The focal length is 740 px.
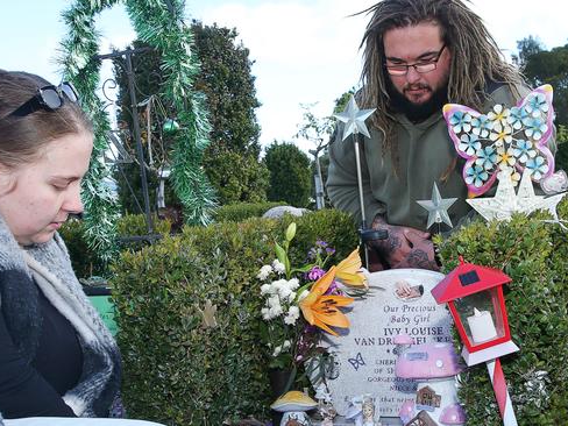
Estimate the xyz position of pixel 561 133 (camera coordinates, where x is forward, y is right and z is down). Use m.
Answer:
(24.64, 9.04, -2.60)

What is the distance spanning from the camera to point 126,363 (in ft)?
11.6

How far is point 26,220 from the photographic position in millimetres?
2272

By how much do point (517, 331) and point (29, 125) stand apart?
7.40ft

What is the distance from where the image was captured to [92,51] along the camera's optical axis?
5.79 metres

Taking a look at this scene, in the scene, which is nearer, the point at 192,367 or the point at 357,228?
the point at 192,367

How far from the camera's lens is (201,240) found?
12.1ft

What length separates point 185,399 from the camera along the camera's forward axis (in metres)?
3.37

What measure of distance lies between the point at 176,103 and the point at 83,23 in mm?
948

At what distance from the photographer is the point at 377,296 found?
4057mm

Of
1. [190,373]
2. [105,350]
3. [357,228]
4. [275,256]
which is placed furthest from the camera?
[357,228]

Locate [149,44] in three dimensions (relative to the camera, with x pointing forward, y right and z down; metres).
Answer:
(5.88, -1.07, -1.34)

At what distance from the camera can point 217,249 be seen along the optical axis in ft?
11.8

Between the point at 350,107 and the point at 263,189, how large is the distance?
13.4 meters

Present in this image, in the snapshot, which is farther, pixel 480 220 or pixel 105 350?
pixel 480 220

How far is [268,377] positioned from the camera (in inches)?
156

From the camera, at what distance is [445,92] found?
15.0 ft

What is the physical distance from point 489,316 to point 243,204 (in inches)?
496

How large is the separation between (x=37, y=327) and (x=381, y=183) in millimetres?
3158

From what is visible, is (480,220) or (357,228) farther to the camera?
(357,228)

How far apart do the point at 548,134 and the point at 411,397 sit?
1.58 metres

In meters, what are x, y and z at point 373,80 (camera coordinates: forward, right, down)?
(4.75, 0.57, -0.84)

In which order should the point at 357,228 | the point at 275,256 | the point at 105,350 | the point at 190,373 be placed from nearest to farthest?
the point at 105,350 < the point at 190,373 < the point at 275,256 < the point at 357,228
